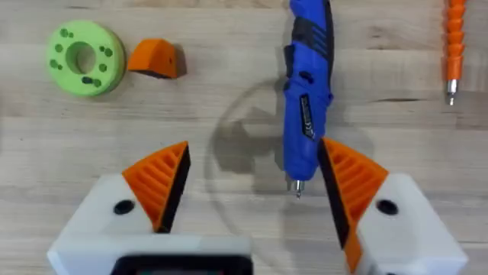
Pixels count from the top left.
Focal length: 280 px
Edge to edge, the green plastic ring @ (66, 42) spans 9 cm.
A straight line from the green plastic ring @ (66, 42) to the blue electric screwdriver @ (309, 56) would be 29 cm long.
